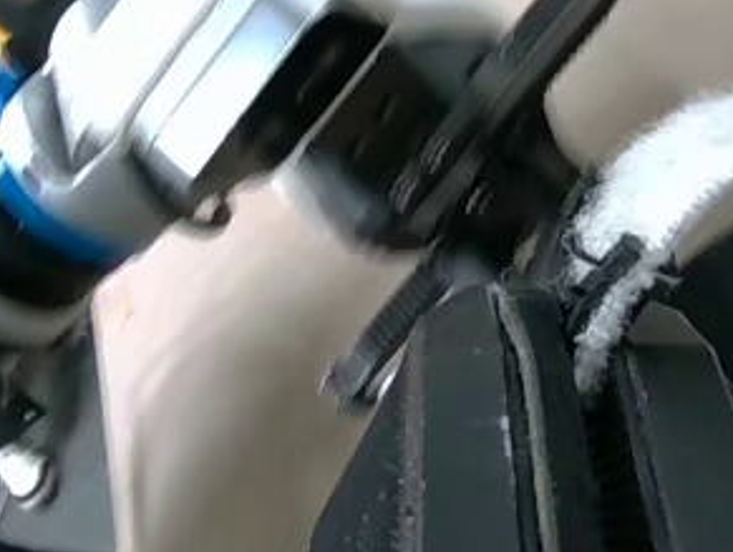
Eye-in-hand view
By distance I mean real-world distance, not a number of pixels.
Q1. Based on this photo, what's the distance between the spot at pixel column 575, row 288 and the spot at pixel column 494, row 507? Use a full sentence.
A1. The segment joining the spot at pixel column 575, row 288 and the spot at pixel column 494, row 507 has a length of 2.1 centimetres.

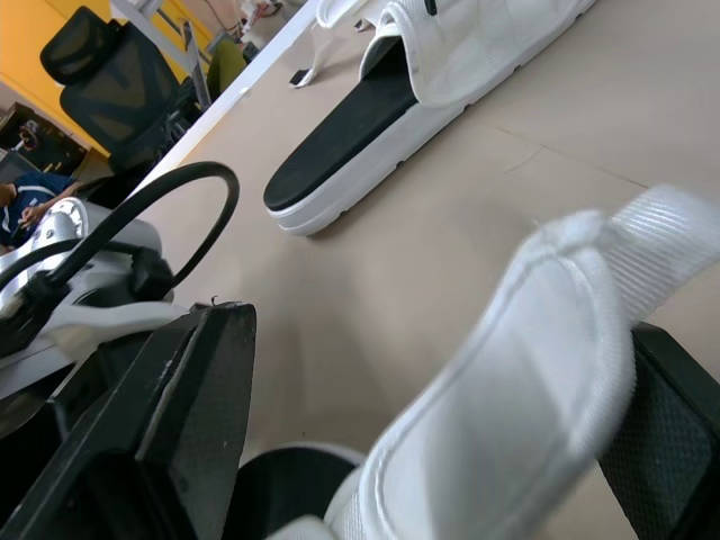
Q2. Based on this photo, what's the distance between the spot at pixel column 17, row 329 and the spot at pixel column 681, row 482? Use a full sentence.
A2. The segment joining the spot at pixel column 17, row 329 and the spot at pixel column 681, row 482 has a length of 17.0 centimetres.

